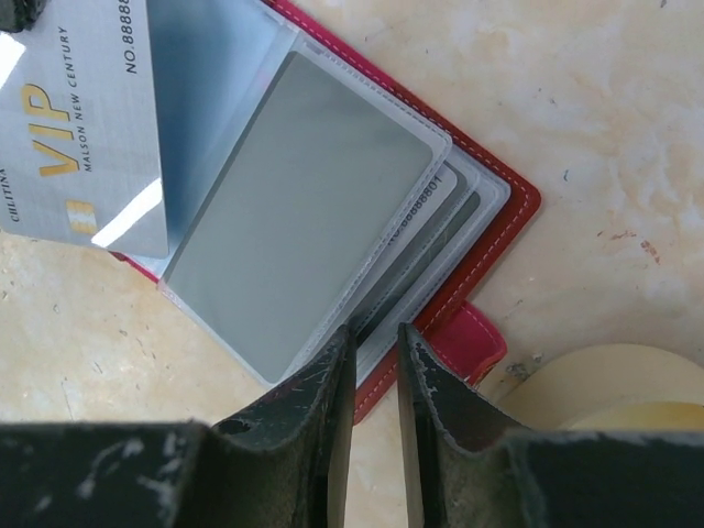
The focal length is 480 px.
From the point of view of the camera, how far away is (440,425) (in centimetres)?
7.3

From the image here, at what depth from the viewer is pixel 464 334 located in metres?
0.153

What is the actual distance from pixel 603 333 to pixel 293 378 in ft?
0.340

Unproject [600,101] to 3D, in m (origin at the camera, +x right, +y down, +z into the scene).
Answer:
(0.073, -0.047, 0.133)

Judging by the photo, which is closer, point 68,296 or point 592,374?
point 592,374

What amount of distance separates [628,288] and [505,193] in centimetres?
5.1

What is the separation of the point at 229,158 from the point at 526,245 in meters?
0.096

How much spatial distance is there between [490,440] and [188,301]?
0.121 m

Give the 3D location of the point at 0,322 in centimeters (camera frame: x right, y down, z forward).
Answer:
(-14.0, 2.4, 19.9)

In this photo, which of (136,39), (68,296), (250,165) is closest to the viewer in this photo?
(136,39)

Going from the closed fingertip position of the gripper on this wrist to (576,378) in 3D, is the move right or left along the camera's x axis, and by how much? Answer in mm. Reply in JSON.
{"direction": "right", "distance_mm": 57}

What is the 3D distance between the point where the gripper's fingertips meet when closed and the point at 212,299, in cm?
5.4

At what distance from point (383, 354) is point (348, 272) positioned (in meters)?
0.031

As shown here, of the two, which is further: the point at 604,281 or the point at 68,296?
the point at 68,296

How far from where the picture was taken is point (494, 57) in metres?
0.137

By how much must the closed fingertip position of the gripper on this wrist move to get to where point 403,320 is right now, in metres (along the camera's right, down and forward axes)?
(0.008, -0.004, 0.000)

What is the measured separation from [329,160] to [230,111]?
0.034m

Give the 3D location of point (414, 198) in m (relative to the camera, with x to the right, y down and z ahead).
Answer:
(0.018, -0.019, 0.135)

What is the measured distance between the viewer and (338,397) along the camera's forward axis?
106 mm

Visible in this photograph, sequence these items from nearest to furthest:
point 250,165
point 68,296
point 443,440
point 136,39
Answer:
point 443,440 → point 136,39 → point 250,165 → point 68,296

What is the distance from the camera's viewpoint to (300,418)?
0.258 ft

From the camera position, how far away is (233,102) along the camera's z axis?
0.145m

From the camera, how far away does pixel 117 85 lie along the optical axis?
0.131m

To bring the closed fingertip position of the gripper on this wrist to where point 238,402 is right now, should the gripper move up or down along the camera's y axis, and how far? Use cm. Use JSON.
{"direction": "down", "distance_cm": 3.0}

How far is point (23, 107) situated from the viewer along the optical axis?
0.448ft

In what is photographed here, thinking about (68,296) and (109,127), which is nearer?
(109,127)

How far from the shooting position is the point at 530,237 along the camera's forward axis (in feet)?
0.477
